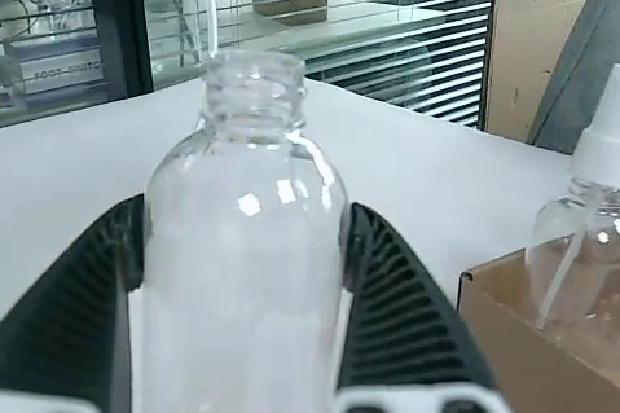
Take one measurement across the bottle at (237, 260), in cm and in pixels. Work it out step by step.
Actual span ≈ 4.2 cm
Opposite edges: (145, 258), (341, 264)
Apparent span = √((341 - 145)² + (264 - 258)²) = 196 px
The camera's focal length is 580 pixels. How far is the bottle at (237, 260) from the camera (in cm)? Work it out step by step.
Distance = focal length · actual span / apparent span = 580 · 4.2 / 196 = 12.4 cm
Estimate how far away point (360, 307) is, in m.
0.10
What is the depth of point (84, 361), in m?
0.09
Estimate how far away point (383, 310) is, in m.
0.10
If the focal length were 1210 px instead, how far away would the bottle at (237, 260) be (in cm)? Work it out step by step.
Distance = focal length · actual span / apparent span = 1210 · 4.2 / 196 = 25.9 cm
